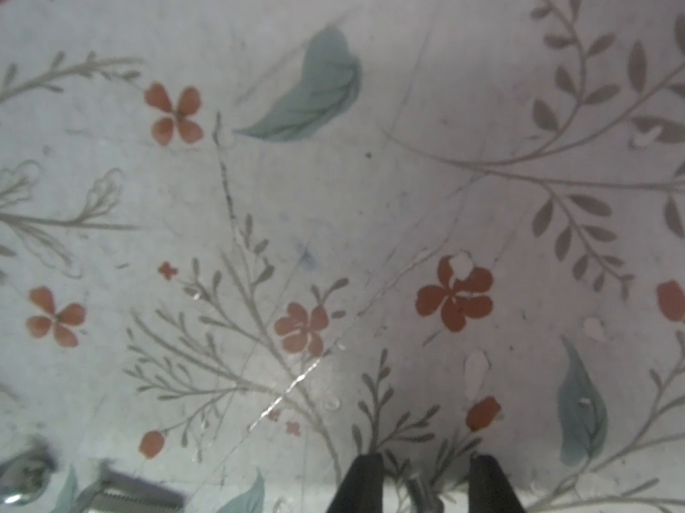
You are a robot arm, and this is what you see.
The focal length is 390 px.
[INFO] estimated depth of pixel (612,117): 71 millimetres
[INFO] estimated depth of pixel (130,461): 116 millimetres
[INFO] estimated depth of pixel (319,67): 82 millimetres
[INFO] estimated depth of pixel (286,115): 86 millimetres
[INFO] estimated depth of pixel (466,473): 97 millimetres
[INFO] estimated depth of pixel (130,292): 104 millimetres
